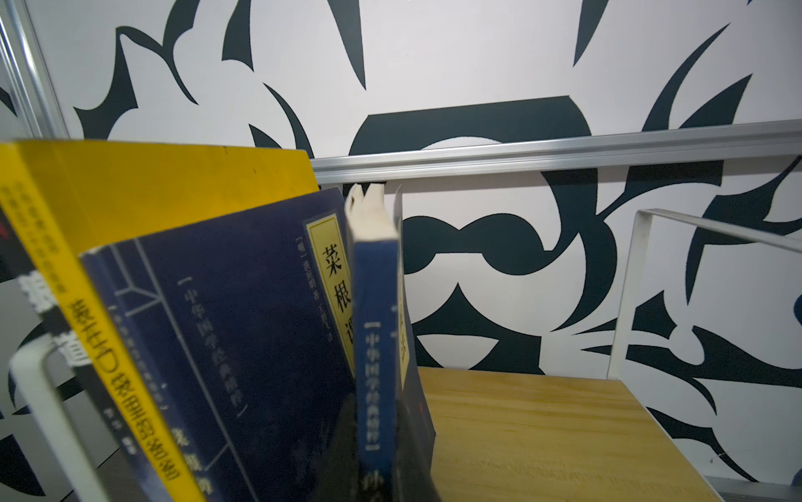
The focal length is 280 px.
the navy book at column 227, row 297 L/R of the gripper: left
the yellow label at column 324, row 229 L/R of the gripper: left
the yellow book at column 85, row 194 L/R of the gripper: left
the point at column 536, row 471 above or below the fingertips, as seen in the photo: below
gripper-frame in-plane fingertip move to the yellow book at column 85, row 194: left by 0.083 meters / up by 0.067 meters
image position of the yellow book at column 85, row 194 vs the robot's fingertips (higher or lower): higher
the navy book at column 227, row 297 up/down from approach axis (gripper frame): up by 0.030 meters
